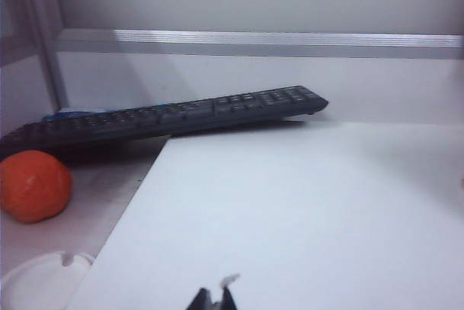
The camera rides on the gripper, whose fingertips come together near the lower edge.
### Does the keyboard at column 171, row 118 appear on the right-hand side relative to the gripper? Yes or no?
no

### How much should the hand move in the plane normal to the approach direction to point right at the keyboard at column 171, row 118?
left by 9.5 cm; down by 8.9 cm

